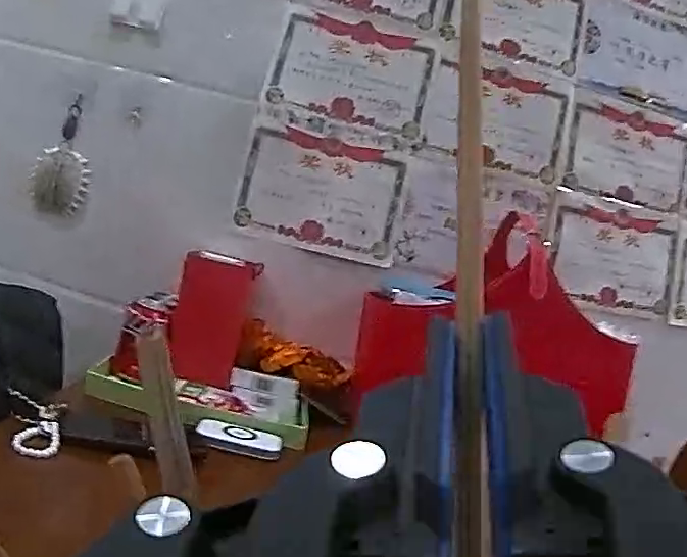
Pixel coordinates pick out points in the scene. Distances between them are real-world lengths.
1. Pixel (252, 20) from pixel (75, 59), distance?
32.7 cm
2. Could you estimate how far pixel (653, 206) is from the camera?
106.2 cm
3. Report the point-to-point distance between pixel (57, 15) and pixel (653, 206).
115.2 cm
